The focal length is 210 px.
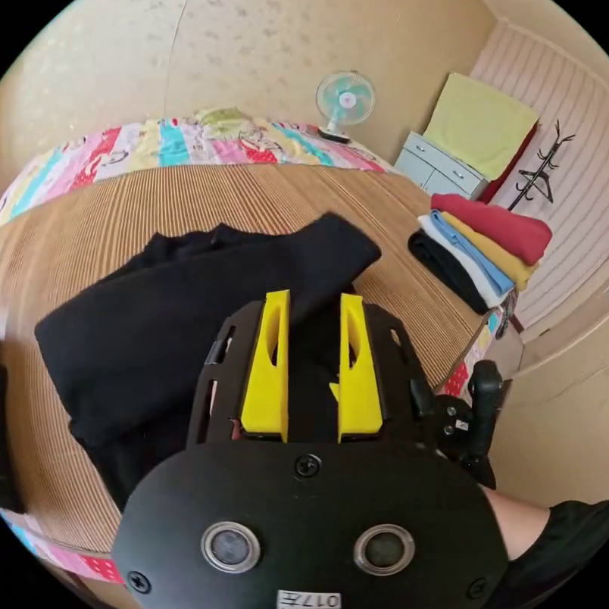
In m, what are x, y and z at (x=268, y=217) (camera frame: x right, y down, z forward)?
(-0.102, -0.240, 0.558)

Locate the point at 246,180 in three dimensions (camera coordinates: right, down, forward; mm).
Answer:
(-207, -426, 654)

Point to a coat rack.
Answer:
(547, 163)

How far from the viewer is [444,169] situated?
165.9 centimetres

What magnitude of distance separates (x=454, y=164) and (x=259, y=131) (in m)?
1.919

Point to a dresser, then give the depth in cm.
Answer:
(436, 163), 169.3 cm

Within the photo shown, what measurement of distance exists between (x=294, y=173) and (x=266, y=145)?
0.367 m

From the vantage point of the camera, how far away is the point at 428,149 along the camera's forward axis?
66.32 inches

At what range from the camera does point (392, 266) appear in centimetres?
57.4

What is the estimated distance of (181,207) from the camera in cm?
49.2

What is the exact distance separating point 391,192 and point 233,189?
0.762m

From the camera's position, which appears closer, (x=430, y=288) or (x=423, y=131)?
(x=430, y=288)

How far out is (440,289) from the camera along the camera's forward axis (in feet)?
1.897

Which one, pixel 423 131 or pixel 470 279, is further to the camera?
pixel 423 131

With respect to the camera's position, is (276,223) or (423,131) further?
(423,131)

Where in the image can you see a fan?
[345,98]

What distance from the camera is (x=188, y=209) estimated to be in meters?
0.495

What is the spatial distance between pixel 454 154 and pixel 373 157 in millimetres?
1245

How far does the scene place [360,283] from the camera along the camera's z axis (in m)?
0.496

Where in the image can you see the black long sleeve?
(177, 308)

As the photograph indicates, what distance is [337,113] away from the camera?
3.852 ft
